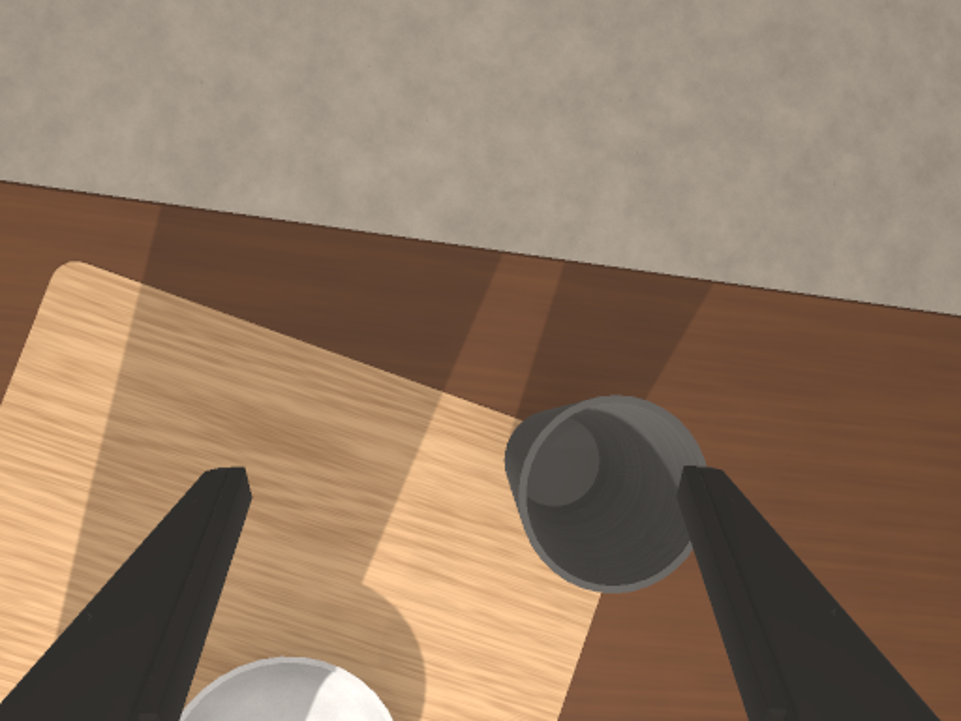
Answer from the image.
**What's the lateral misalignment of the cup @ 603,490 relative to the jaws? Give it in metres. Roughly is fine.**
right 0.07 metres

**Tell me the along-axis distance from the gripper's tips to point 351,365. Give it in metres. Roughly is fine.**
0.24 metres

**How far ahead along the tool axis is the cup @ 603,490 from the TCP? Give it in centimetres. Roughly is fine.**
19 centimetres

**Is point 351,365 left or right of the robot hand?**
left

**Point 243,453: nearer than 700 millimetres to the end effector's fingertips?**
yes

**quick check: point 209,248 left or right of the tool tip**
left

